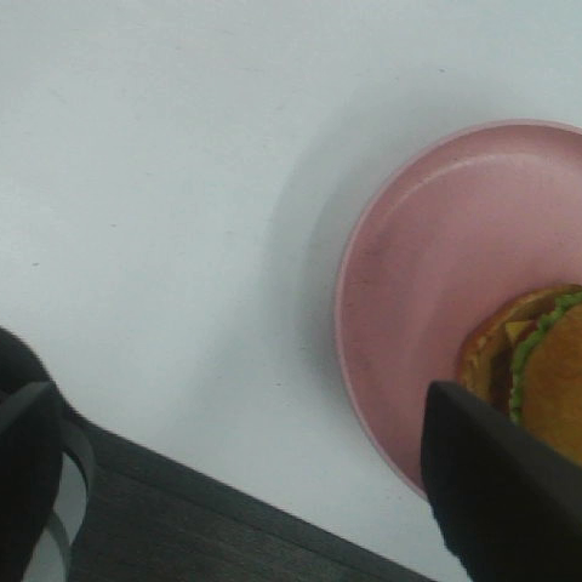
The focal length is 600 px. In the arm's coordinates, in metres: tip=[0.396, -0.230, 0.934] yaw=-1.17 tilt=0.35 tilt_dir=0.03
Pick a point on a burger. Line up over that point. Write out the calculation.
Burger: pixel (574, 370)
Where the gripper would land: (186, 312)
Error right in the image ~ 0.153 m
Error up in the image ~ -0.016 m
Image right, in the arm's axes = (cos(yaw), sin(yaw)) = (cos(-1.17), sin(-1.17)) = (0.390, -0.921)
Image up, in the arm's axes = (-sin(yaw), cos(yaw)) = (0.921, 0.390)
Move = error right * image right + error up * image up = 0.153 * (0.390, -0.921) + (-0.016) * (0.921, 0.390) = (0.045, -0.147) m
Target = tip + move = (0.396, -0.230) + (0.045, -0.147) = (0.441, -0.377) m
Distance to move = sqrt(0.045**2 + (-0.147)**2) = 0.154 m
Lined up before moving (within 0.02 m)? 0.154 >= 0.02, so no
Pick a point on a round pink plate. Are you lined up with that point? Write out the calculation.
Round pink plate: pixel (438, 268)
Where the gripper would land: (186, 312)
Error right in the image ~ 0.135 m
Error up in the image ~ 0.022 m
Image right, in the arm's axes = (cos(yaw), sin(yaw)) = (cos(-1.17), sin(-1.17)) = (0.390, -0.921)
Image up, in the arm's axes = (-sin(yaw), cos(yaw)) = (0.921, 0.390)
Move = error right * image right + error up * image up = 0.135 * (0.390, -0.921) + 0.022 * (0.921, 0.390) = (0.073, -0.116) m
Target = tip + move = (0.396, -0.230) + (0.073, -0.116) = (0.469, -0.346) m
Distance to move = sqrt(0.073**2 + (-0.116)**2) = 0.137 m
Lined up (within 0.02 m)? 0.137 >= 0.02, so no
